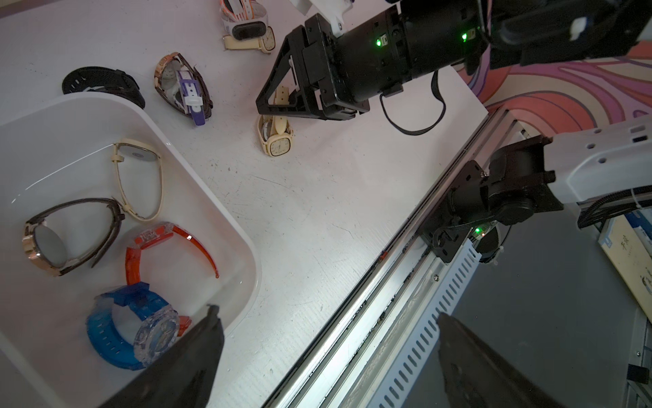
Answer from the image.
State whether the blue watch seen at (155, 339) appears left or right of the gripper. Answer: left
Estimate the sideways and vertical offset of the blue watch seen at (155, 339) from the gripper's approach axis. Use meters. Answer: left: 0.148 m; down: 0.099 m
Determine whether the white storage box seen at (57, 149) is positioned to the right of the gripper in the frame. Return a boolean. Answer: false
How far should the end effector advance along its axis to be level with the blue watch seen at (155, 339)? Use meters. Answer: 0.062 m
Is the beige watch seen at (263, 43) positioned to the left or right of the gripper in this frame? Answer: left
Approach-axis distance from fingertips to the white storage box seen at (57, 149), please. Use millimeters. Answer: 161 mm
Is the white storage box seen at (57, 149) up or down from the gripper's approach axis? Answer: up
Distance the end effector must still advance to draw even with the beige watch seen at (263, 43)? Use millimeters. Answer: 336 mm
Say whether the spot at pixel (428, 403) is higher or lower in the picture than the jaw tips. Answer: lower
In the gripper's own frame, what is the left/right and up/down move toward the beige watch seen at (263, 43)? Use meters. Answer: left: 0.094 m; up: 0.130 m
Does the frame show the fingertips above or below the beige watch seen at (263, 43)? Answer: below
